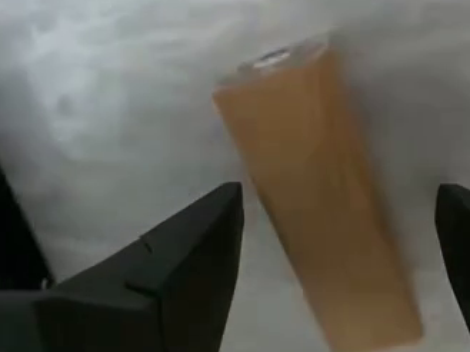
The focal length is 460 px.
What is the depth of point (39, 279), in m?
0.13
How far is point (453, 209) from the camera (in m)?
0.09
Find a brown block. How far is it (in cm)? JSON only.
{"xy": [282, 100], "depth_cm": 9.3}
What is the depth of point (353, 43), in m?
0.10
